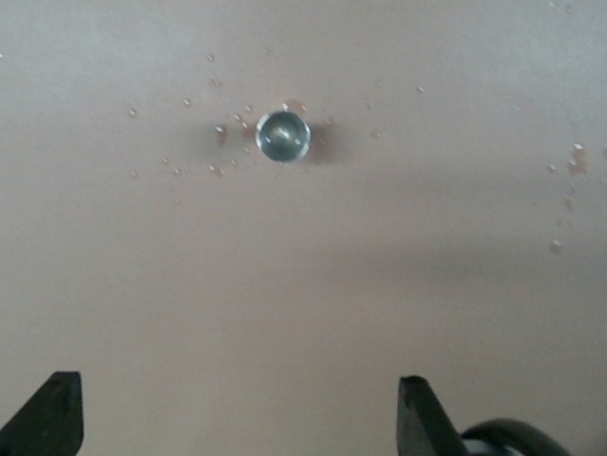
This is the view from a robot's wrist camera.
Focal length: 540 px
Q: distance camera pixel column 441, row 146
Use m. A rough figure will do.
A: 0.61 meters
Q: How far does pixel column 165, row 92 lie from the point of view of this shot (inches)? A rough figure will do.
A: 23 inches
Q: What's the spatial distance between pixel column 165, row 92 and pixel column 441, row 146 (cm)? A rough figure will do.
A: 31 centimeters
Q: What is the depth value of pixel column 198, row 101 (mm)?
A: 585 millimeters
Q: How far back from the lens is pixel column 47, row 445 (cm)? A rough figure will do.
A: 13 centimeters
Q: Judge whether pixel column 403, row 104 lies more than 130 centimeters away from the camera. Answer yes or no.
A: no
